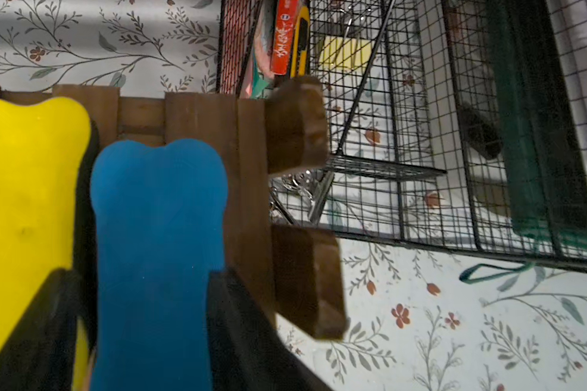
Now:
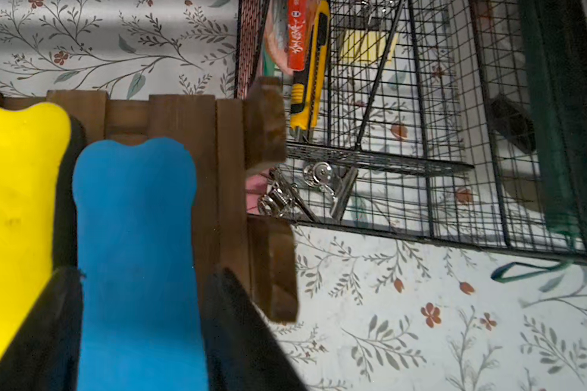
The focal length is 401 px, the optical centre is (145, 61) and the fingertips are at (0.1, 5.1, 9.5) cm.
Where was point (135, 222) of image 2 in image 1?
[161, 232]
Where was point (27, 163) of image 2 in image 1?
[40, 165]
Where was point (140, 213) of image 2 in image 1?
[166, 222]
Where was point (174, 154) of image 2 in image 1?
[202, 157]
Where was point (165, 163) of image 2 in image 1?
[193, 167]
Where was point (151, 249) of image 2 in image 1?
[181, 261]
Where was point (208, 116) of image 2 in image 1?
[228, 117]
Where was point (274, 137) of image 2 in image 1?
[316, 140]
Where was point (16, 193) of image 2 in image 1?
[29, 199]
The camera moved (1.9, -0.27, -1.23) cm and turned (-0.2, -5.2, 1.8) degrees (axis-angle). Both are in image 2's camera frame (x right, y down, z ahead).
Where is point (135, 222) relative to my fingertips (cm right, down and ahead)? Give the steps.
Same point in image 1: (161, 232)
Lens distortion: small
Corrected for the turn = (161, 232) rotated by (0.2, 5.2, -1.8) degrees = (203, 231)
Shift in x = 203 − 135 = 68 px
Pixels from centre = 203 − 145 = 58 px
Depth = (focal length × move right − pixels from centre × move ahead) / shift = (401 × 1.9 − 58 × (-1.23)) / 68 = (761.9 − (-71.34)) / 68 = 833.24 / 68 = 12.3 cm
Right of the camera ≈ -0.3 cm
Down from the camera ≈ 4.6 cm
From the fingertips = (right, down, depth) − fingertips = (-0.3, 4.6, 12.3) − (0.1, 5.1, 9.5) = (-0.4, -0.5, 2.8) cm
Would closing now pinch that exact spot? no
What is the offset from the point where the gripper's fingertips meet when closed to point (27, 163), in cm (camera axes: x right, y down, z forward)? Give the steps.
Same point in image 1: (40, 165)
Lens distortion: small
Corrected for the turn = (40, 165) rotated by (0.2, 5.2, -1.8) degrees = (81, 164)
Shift in x = 81 − 27 = 54 px
Pixels from centre = 81 − 145 = -64 px
Depth = (focal length × move right − pixels from centre × move ahead) / shift = (401 × 1.9 − (-64) × (-1.23)) / 54 = (761.9 − 78.72) / 54 = 683.18 / 54 = 12.7 cm
Right of the camera ≈ -3.7 cm
Down from the camera ≈ 3.0 cm
From the fingertips = (right, down, depth) − fingertips = (-3.7, 3.0, 12.7) − (0.1, 5.1, 9.5) = (-3.8, -2.1, 3.2) cm
Would closing now pinch that exact spot? no
